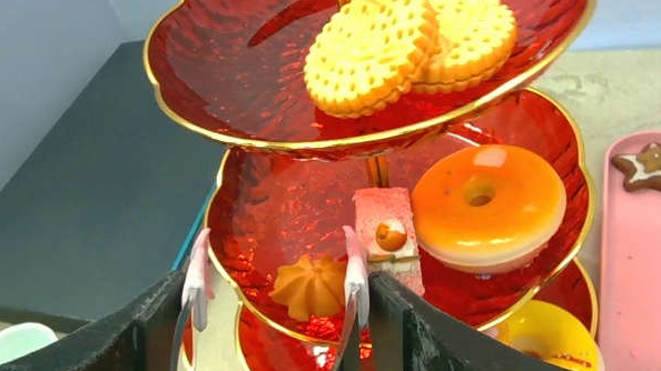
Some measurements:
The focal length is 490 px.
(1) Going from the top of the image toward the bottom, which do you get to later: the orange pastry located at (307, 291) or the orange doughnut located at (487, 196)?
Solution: The orange pastry
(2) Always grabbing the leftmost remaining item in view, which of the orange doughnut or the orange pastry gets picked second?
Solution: The orange doughnut
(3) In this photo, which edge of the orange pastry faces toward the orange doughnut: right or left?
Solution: Right
